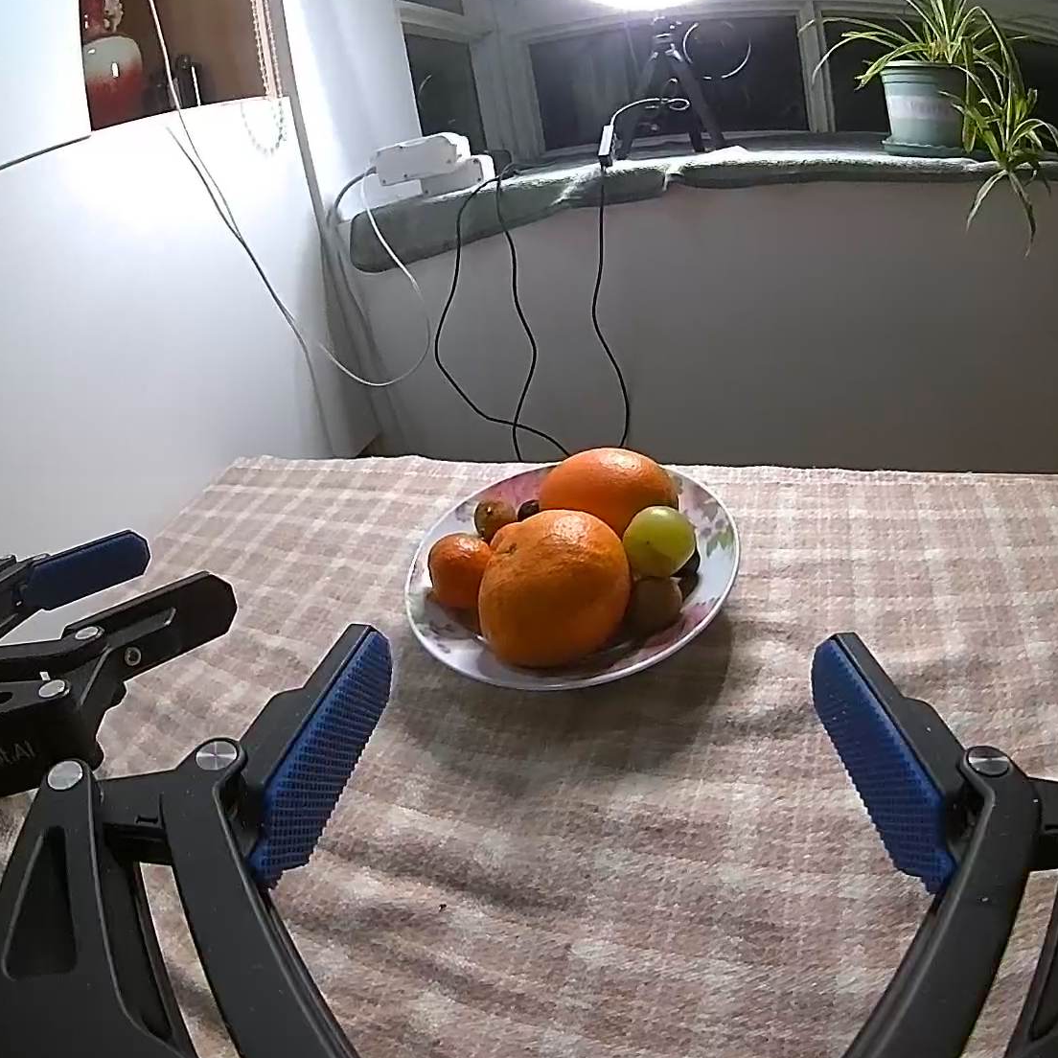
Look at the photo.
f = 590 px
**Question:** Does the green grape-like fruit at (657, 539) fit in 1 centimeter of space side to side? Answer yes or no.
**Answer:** no

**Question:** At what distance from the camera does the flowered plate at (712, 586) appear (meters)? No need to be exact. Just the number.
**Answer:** 0.28

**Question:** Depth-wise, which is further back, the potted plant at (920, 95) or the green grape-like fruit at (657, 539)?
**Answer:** potted plant

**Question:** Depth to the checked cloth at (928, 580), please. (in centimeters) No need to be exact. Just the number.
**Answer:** 29

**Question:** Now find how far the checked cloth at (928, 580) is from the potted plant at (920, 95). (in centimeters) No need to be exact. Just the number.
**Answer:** 54

